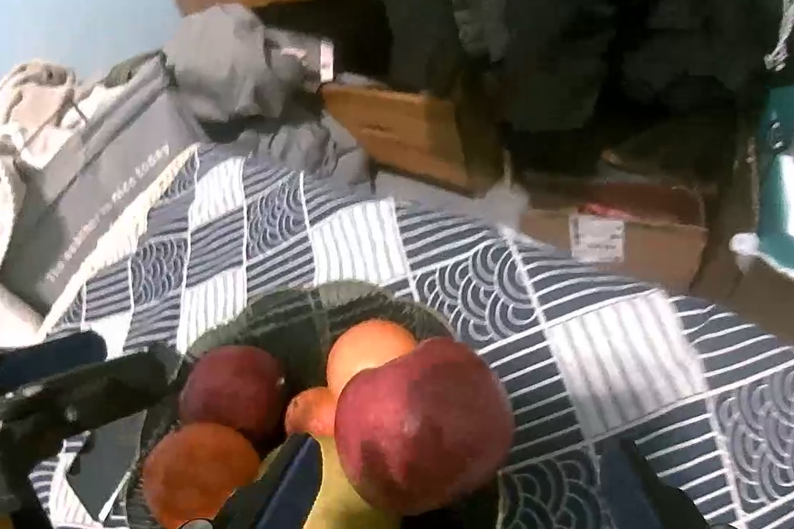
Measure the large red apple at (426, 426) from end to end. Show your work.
Physical size: about 7.1 cm
Opposite edges: (342, 469), (503, 388)
Size in the image = sqrt((503 - 342)^2 + (469 - 388)^2) = 180 px
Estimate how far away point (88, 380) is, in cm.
9.8
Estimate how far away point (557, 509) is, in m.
0.210
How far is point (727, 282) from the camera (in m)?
0.431
